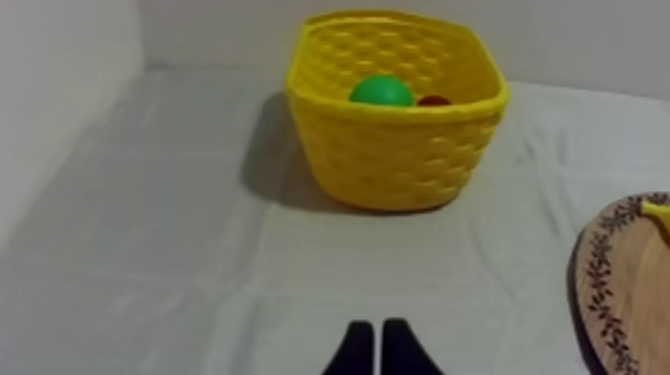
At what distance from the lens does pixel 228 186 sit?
483 mm

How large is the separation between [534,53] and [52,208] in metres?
0.639

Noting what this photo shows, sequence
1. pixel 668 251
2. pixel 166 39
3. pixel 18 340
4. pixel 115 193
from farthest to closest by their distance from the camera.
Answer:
pixel 166 39 > pixel 115 193 > pixel 668 251 > pixel 18 340

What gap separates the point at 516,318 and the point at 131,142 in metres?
0.461

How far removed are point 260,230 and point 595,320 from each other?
283mm

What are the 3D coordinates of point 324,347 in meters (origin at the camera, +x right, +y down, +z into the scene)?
(-0.008, 0.108, 0.330)

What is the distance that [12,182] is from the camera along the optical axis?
17.29 inches

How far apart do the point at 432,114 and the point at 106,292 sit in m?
0.297

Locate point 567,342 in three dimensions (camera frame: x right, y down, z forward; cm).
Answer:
(16.5, 11.0, 31.8)

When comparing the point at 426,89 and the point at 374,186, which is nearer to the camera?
the point at 374,186

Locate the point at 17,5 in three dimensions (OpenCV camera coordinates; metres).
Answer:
(-0.327, -0.188, 0.414)

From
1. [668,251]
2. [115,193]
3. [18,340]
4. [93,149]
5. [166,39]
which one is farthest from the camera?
[166,39]

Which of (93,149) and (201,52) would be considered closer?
(93,149)

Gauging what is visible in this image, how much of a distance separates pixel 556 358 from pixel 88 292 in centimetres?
36.8

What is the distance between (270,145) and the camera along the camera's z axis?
0.540m

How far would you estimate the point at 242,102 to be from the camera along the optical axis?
623 mm

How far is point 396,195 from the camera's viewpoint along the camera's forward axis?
42.4 cm

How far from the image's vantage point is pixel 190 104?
0.632 metres

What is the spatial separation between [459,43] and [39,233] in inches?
19.16

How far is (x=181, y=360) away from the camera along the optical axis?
325mm

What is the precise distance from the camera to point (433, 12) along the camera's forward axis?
63.5 centimetres

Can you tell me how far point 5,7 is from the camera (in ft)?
1.297

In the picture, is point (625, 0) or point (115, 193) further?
point (625, 0)
